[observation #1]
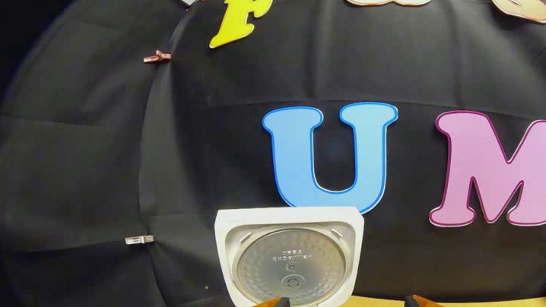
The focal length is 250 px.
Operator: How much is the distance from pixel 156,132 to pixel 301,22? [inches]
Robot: The estimated distance from pixel 301,22 to pixel 156,132 is 24.0 inches.
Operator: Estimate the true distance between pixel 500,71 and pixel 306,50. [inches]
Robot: Taking depth into account, pixel 500,71 and pixel 306,50 are 18.4 inches apart.
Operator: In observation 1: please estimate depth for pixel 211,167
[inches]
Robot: Seen from the camera, pixel 211,167 lies at a depth of 30.2 inches.
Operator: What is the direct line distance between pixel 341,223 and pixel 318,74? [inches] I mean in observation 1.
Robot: Going straight from pixel 341,223 to pixel 318,74 covers 16.0 inches.
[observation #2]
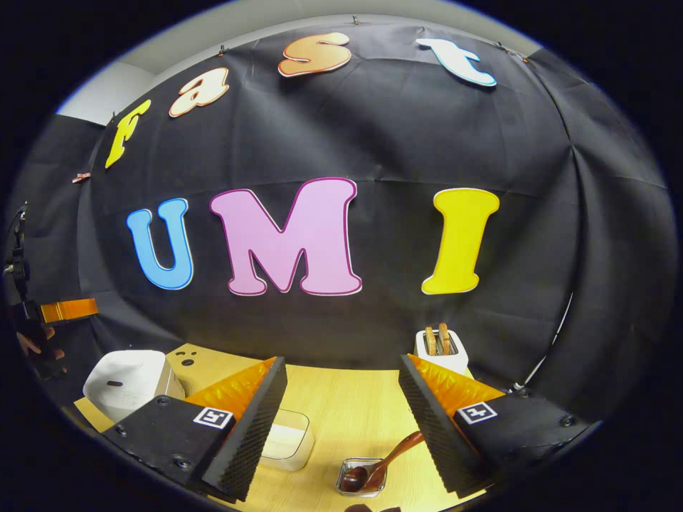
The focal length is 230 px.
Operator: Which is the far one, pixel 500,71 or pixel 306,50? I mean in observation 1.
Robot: Of the pair pixel 500,71 and pixel 306,50, the one farther out is pixel 306,50.
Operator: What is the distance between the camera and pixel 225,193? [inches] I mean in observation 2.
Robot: As far as I can tell, pixel 225,193 is 18.9 inches from the camera.
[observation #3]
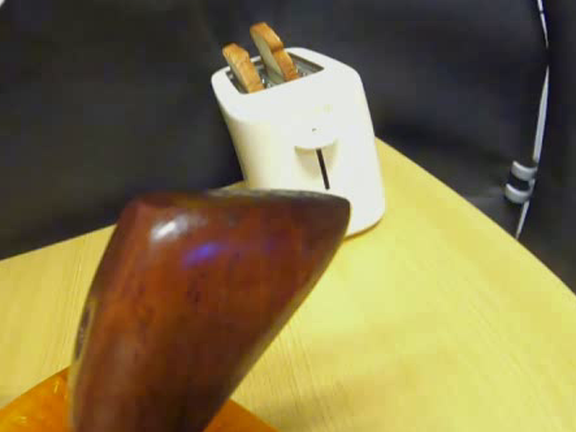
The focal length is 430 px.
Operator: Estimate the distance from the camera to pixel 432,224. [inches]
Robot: The depth of pixel 432,224 is 16.2 inches.
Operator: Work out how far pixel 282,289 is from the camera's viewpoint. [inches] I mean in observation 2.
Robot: The camera sees pixel 282,289 at a depth of 21.9 inches.
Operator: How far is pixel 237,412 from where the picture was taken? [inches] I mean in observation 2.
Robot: The camera's distance to pixel 237,412 comes out to 2.8 inches.
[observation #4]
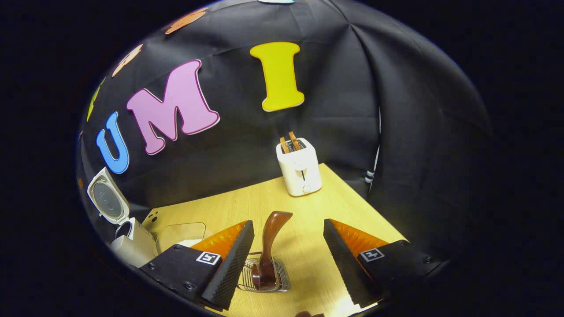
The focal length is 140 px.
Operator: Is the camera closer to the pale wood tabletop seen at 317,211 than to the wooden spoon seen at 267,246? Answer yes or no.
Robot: No
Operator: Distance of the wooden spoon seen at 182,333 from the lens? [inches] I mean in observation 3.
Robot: The camera is separated from the wooden spoon seen at 182,333 by 2.3 inches.
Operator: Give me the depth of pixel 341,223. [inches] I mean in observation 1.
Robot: Pixel 341,223 has a depth from the camera of 13.9 inches.
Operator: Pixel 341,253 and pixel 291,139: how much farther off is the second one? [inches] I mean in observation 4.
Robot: From the viewpoint, pixel 291,139 is farther than pixel 341,253 by approximately 17.2 inches.
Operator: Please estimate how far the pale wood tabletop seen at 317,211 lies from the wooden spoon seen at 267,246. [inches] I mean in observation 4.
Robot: The estimated distance from the wooden spoon seen at 267,246 to the pale wood tabletop seen at 317,211 is 10.3 inches.
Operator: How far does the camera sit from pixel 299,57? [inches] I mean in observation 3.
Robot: The range from the camera to pixel 299,57 is 16.9 inches.
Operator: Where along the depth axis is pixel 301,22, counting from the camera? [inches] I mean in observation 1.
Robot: The depth of pixel 301,22 is 23.3 inches.
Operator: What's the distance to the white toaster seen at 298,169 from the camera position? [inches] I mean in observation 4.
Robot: The white toaster seen at 298,169 has a depth from the camera of 16.5 inches.
